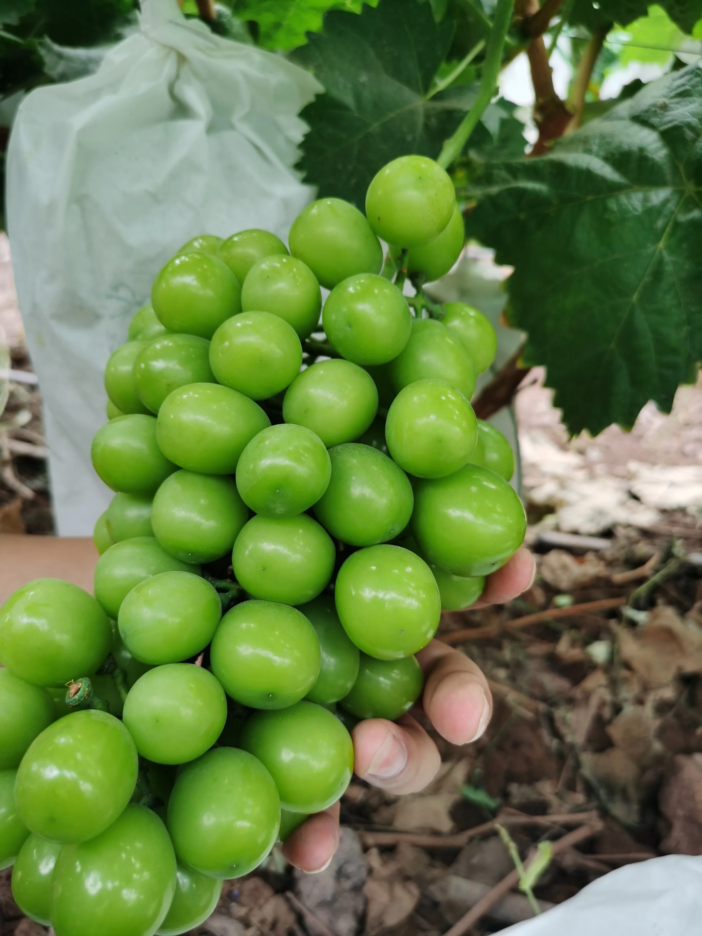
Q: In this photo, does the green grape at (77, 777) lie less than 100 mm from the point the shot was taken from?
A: no
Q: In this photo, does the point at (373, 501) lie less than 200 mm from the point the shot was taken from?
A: no
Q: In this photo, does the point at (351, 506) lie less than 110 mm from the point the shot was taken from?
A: no
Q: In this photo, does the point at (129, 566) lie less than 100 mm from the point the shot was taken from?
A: no
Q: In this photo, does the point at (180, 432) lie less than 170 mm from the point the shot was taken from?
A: no
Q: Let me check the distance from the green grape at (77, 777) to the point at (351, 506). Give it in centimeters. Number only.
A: 9.3
